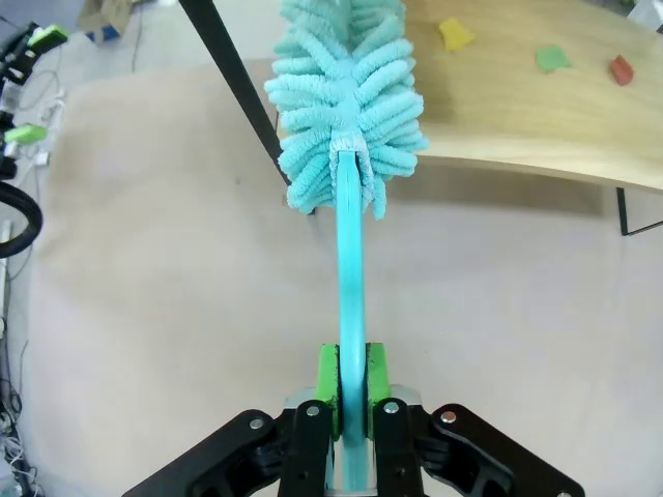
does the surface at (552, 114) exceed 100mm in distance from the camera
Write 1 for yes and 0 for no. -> 1
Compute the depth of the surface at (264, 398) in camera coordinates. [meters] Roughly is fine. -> 0.38m
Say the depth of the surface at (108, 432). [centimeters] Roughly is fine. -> 38cm
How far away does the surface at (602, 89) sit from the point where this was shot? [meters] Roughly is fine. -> 0.23m
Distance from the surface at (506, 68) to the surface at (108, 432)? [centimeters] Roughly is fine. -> 58cm
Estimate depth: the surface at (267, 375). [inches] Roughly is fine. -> 15in
